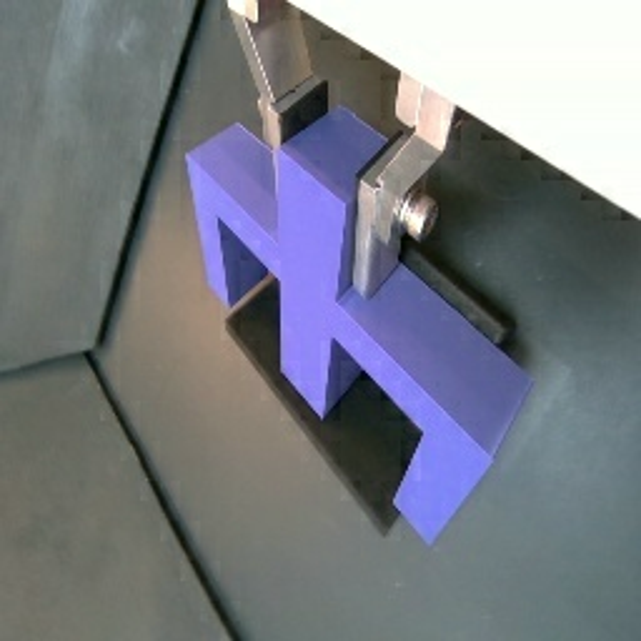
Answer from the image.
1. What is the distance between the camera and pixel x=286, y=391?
Approximately 20.0cm
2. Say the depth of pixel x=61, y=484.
Approximately 31.3cm
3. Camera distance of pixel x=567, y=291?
Approximately 16.5cm
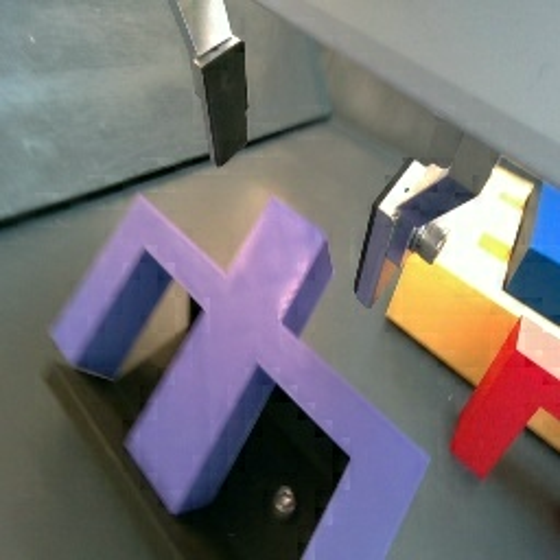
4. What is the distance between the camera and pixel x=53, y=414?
Approximately 17.2cm
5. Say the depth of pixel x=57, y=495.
Approximately 15.0cm
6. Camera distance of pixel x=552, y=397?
Approximately 16.1cm
